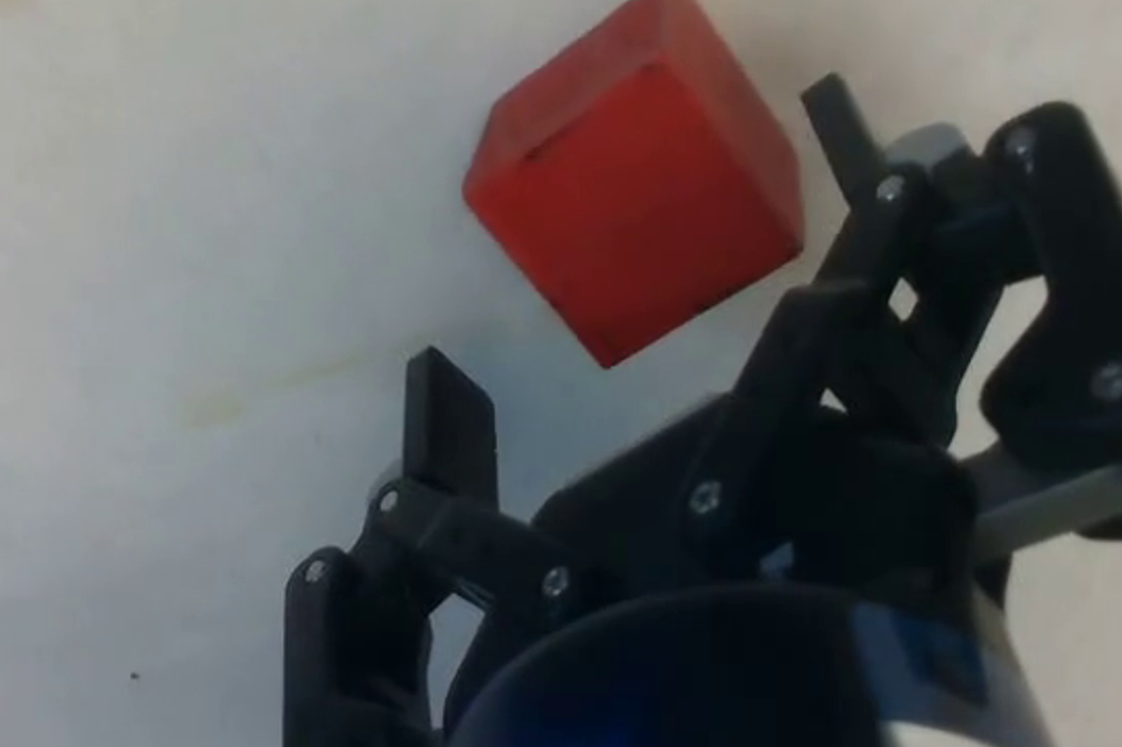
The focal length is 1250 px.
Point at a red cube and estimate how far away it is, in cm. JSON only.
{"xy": [632, 176], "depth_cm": 23.6}
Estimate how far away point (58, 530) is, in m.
0.381
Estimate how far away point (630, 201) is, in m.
0.239
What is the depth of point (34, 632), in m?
0.408
